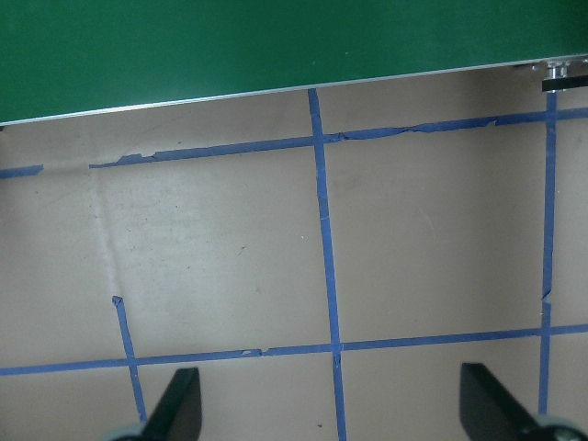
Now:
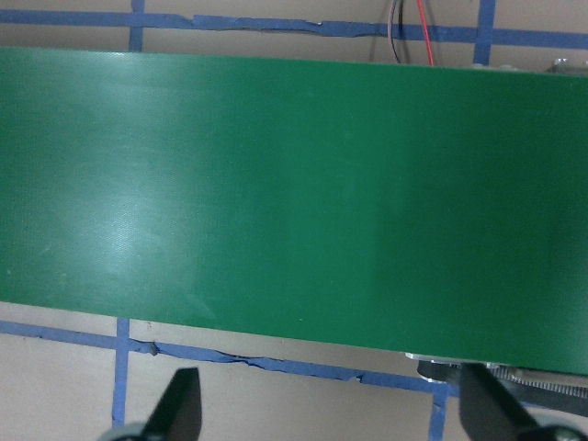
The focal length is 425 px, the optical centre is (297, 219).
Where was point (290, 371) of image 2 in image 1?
[445, 129]
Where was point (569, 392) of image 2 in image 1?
out of view
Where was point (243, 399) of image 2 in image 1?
[414, 158]
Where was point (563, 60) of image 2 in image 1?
out of view
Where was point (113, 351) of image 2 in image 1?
[312, 147]
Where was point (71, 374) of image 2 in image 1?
[282, 173]
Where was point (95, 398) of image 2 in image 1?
[303, 186]
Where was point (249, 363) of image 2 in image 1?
[414, 130]
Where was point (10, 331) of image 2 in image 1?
[230, 151]
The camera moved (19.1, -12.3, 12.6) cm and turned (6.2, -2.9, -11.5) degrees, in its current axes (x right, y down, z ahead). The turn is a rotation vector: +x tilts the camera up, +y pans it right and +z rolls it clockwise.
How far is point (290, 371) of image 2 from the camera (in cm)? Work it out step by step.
Same point in image 1: (445, 129)
Lens distortion: small
With the camera's turn undone = (445, 129) rotated by (-6.2, 2.9, 11.5) degrees = (478, 208)
Shift in x = 478 − 290 = 188 px
Pixels from centre = 478 − 297 = 181 px
Depth = (focal length × move right − pixels from centre × move ahead) / shift = (425 × 19.1 − 181 × 12.6) / 188 = (8117.5 − 2280.6) / 188 = 5836.9 / 188 = 31.0 cm
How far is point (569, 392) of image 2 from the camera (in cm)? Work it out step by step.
Same point in image 1: out of view, so can't triangulate
Depth by eye ≈ 22.6 cm
